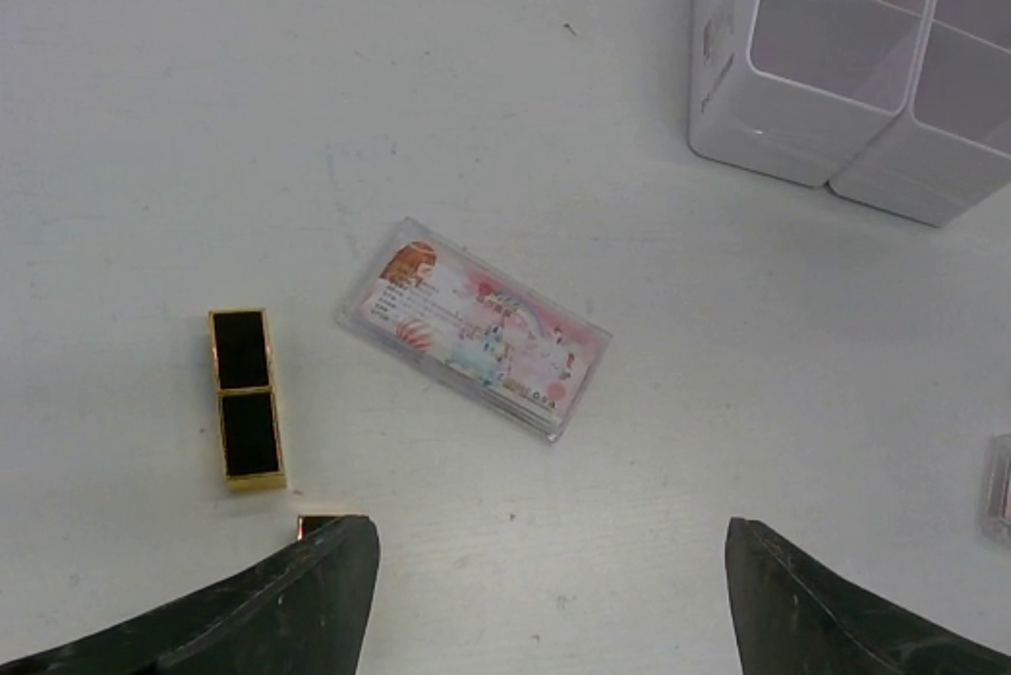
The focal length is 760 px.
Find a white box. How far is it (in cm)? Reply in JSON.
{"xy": [803, 60], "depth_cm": 42.5}
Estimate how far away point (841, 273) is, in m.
0.452
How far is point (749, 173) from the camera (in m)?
0.452
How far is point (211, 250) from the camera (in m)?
0.345
